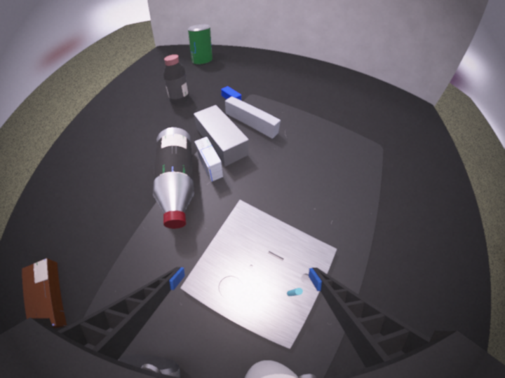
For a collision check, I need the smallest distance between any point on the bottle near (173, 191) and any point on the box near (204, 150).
about 8 millimetres

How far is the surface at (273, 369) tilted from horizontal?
about 88°

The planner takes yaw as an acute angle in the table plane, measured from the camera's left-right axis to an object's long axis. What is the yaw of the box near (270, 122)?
about 38°

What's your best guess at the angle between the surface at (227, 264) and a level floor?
about 0°

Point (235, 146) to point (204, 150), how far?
about 48 millimetres

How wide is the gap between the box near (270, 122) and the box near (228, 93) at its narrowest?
about 20 millimetres

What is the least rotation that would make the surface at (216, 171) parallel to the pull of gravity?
about 0°

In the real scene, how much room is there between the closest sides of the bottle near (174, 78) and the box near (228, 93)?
about 78 millimetres

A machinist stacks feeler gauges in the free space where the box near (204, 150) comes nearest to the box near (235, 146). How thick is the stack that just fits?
about 7 millimetres

